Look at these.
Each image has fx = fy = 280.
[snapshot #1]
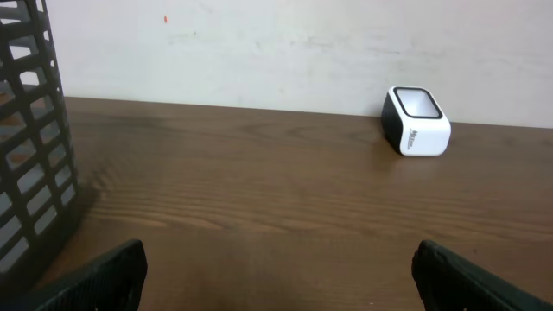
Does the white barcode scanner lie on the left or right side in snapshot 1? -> right
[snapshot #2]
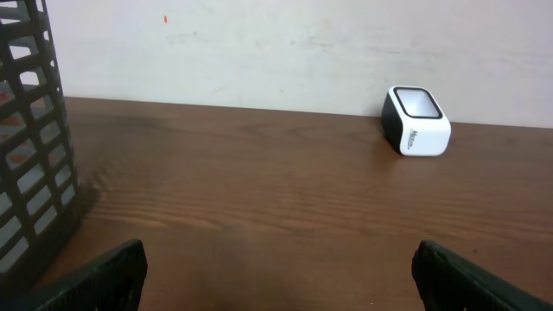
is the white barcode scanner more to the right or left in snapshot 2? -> right
